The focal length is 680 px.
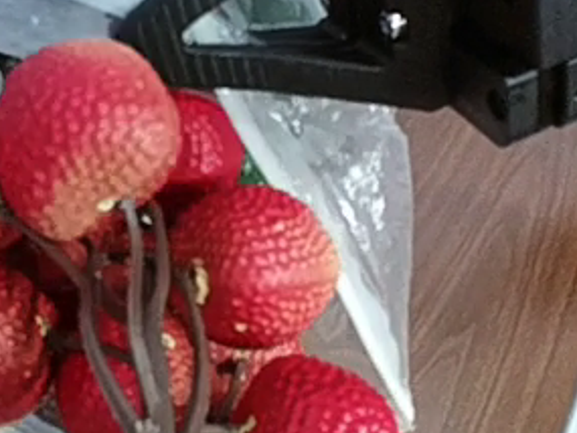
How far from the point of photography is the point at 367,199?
18.9 centimetres

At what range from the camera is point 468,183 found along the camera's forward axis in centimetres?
39.3

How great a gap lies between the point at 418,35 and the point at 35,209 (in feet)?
0.309

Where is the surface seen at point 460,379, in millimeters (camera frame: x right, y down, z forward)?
(86, 80, 326)

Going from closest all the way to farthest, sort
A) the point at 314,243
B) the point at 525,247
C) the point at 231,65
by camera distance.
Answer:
1. the point at 314,243
2. the point at 231,65
3. the point at 525,247

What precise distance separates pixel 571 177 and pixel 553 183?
26 mm

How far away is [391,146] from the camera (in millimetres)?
194

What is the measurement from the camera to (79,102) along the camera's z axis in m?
0.110

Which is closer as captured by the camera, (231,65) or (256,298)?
(256,298)

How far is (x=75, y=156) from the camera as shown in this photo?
0.356 ft

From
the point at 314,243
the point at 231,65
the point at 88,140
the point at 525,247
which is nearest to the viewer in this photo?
the point at 88,140

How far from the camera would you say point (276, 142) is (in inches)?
6.78

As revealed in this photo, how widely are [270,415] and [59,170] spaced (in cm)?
5.8

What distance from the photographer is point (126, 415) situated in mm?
93

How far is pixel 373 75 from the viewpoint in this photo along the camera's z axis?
159mm

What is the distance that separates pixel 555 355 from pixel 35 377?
0.317m

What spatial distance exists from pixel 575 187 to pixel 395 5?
13.81 inches

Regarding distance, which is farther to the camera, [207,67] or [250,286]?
[207,67]

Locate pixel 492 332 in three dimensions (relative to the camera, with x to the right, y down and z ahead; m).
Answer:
(0.109, 0.062, 0.350)

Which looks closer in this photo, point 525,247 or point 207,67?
point 207,67

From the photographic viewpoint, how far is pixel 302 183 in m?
0.176

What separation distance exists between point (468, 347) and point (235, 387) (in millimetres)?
235

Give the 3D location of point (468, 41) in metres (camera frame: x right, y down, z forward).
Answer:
(0.043, -0.040, 0.154)
